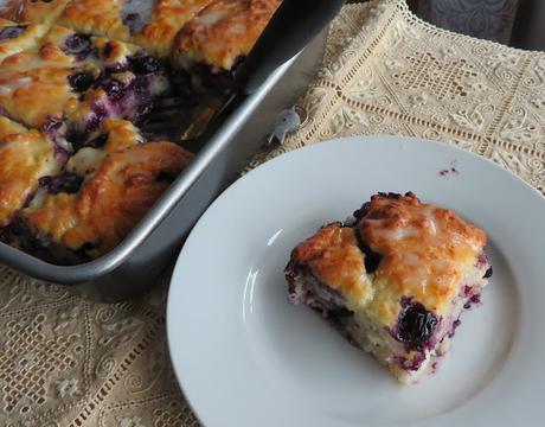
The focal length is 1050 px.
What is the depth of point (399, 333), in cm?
42.2
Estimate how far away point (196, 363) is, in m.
0.429
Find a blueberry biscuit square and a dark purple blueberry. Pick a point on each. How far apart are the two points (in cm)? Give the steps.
Blueberry biscuit square: at (392, 279), depth ≈ 42.7 cm
Dark purple blueberry: at (415, 325), depth ≈ 42.1 cm
Difference across the image ≈ 2.0 cm
Depth difference = 42.7 − 42.1 = 0.6 cm
Straight-line distance = √(difference across the image² + depth difference²) = √(2.0² + 0.6²) = 2.1 cm
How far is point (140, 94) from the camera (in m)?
0.550
